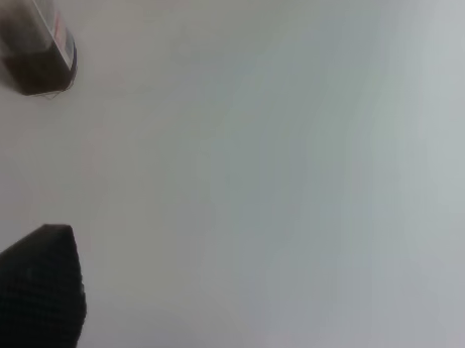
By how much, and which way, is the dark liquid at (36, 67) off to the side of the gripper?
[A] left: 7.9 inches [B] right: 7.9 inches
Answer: A
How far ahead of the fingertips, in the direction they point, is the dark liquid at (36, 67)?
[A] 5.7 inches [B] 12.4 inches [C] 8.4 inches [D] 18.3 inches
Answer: B
